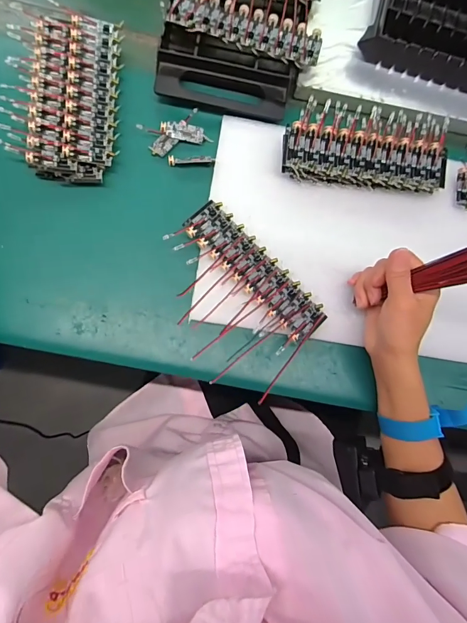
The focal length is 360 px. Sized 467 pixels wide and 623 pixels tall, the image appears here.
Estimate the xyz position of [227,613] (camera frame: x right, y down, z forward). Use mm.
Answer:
(-3, 139, 167)

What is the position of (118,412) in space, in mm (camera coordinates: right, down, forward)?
(-166, 147, 527)

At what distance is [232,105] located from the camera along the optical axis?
381 millimetres

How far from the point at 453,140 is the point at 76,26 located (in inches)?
16.63

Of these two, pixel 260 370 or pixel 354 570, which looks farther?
pixel 260 370

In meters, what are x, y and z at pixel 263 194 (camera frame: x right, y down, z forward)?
(0.031, -0.121, 0.376)

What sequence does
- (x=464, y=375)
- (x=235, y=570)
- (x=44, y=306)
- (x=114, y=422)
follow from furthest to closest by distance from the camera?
(x=114, y=422)
(x=464, y=375)
(x=44, y=306)
(x=235, y=570)

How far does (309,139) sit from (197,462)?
31.4cm

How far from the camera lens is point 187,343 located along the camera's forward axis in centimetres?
35.4

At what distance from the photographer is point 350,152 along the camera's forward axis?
0.364 meters

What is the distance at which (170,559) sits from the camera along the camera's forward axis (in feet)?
0.674

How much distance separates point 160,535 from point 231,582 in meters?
0.050

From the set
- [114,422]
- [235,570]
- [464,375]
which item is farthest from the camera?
[114,422]

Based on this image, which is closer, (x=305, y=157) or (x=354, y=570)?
(x=354, y=570)

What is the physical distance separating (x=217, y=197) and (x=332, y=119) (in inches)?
5.40

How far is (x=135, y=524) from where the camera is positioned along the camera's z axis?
236 millimetres

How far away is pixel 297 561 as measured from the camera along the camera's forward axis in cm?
22.9

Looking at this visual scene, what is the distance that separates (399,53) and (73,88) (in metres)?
0.336

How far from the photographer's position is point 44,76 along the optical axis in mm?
354

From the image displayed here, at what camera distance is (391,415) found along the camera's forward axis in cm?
33.7

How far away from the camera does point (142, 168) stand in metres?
0.371

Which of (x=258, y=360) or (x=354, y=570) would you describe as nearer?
(x=354, y=570)

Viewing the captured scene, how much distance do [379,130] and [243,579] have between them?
0.407 metres
